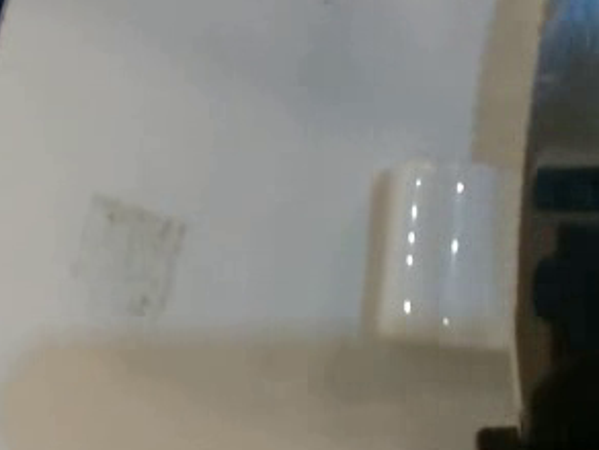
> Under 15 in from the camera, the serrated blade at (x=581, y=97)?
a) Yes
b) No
a
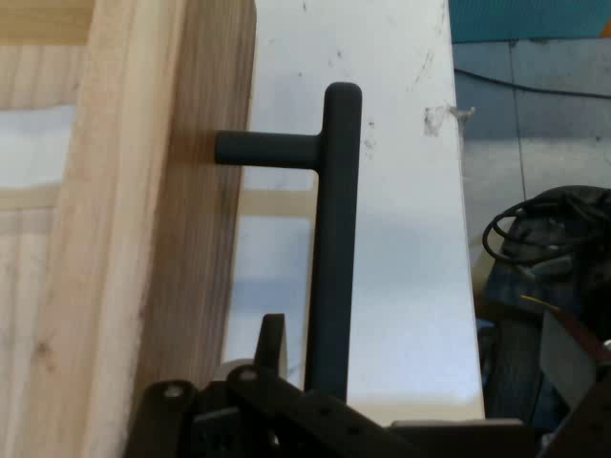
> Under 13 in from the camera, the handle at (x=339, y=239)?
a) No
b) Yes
b
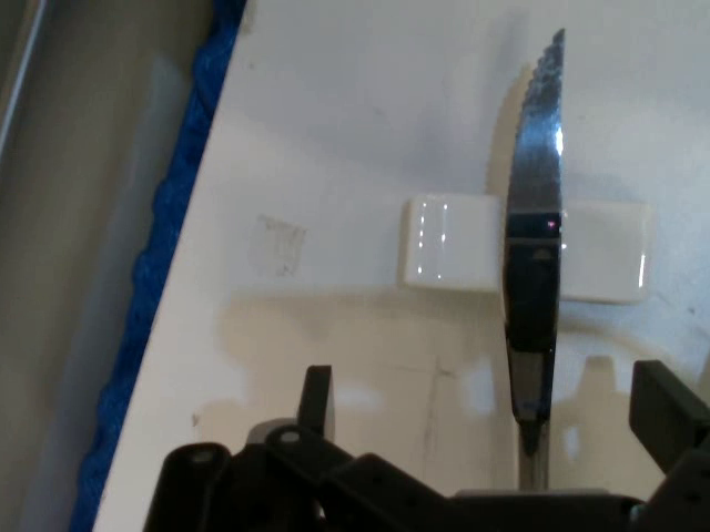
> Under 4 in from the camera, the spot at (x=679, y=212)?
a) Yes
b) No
b
